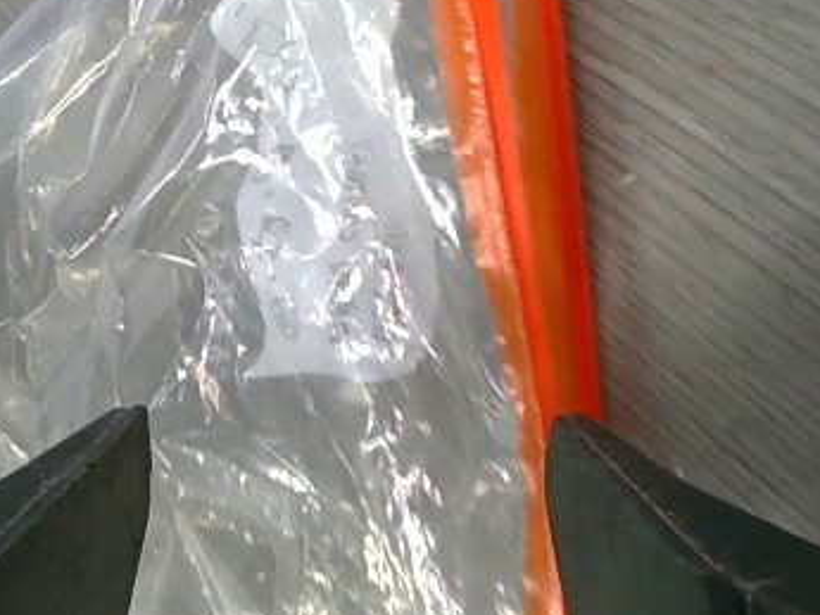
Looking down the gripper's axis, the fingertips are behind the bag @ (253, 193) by 9 centimetres.
